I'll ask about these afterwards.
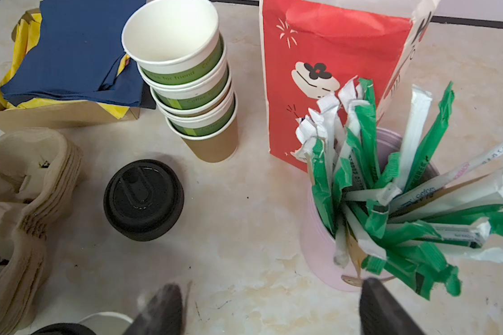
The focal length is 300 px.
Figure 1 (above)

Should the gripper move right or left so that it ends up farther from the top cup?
right

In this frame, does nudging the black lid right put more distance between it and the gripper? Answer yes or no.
no

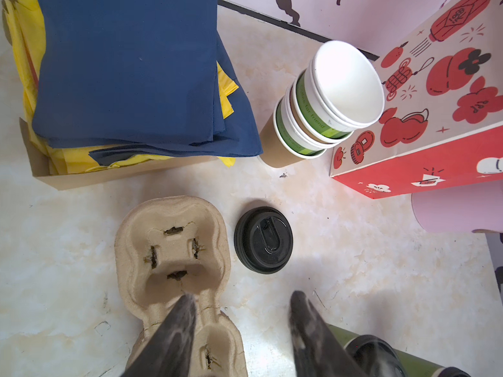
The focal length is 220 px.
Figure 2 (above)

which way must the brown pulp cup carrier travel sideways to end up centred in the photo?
right

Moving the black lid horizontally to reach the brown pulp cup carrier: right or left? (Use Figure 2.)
left

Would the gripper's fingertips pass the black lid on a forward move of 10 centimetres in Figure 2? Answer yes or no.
no

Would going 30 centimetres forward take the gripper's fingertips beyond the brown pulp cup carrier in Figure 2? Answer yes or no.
yes

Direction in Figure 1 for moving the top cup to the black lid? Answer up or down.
down

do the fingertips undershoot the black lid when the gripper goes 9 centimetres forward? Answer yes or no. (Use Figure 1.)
yes

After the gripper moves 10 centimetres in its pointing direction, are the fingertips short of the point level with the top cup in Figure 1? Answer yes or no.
yes

